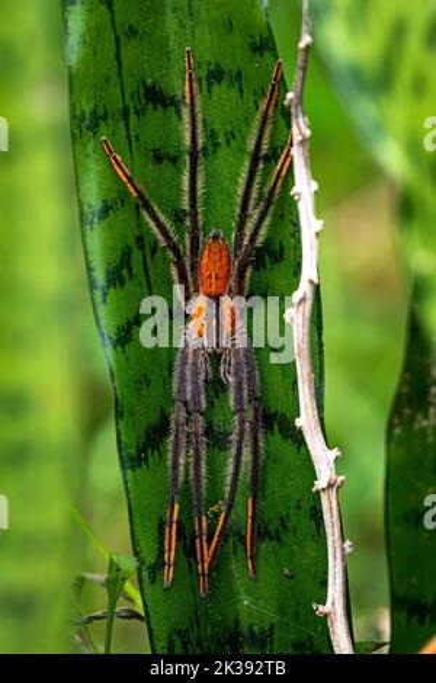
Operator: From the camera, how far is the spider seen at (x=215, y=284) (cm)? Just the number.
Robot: 30.3
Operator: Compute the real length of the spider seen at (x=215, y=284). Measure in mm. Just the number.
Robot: 110
